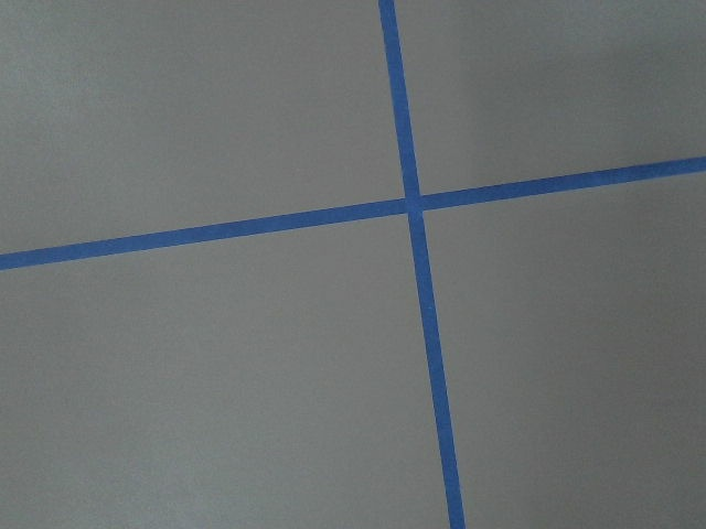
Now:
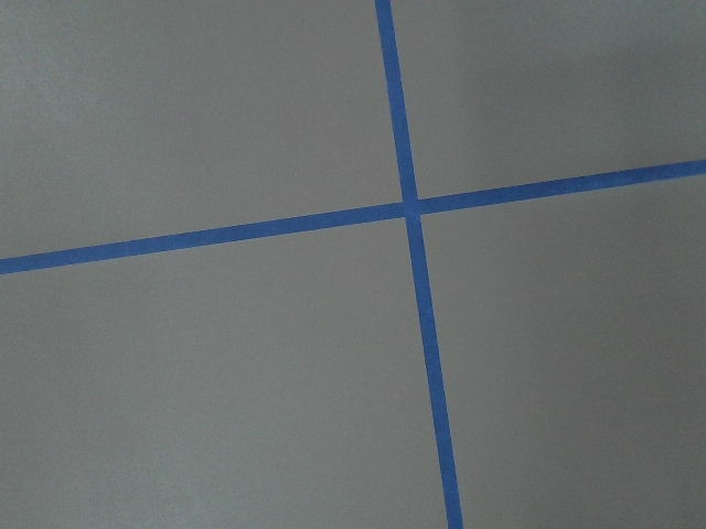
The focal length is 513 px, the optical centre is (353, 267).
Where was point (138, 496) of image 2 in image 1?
[139, 493]
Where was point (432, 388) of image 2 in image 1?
[434, 384]
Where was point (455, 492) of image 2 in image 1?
[456, 488]
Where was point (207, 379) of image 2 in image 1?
[209, 375]
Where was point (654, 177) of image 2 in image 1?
[656, 174]
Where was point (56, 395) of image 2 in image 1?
[57, 391]
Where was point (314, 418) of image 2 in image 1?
[316, 414]
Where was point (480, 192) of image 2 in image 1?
[482, 188]
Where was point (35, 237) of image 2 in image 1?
[36, 232]
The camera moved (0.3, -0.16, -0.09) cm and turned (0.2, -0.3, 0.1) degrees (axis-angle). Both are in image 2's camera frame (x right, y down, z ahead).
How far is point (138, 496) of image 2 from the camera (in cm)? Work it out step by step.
In image 1: (139, 493)
Lens distortion: small
Corrected for the turn = (139, 493) rotated by (-0.2, 0.3, -0.1) degrees = (142, 495)
Shift in x = 142 - 138 = 4 px, too small to triangulate
Depth by eye ≈ 33.8 cm
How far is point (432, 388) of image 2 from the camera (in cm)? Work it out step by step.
In image 1: (434, 384)
Lens distortion: small
Corrected for the turn = (434, 384) rotated by (-0.2, 0.3, -0.1) degrees = (437, 386)
Shift in x = 437 - 432 = 5 px, too small to triangulate
Depth by eye ≈ 33.4 cm
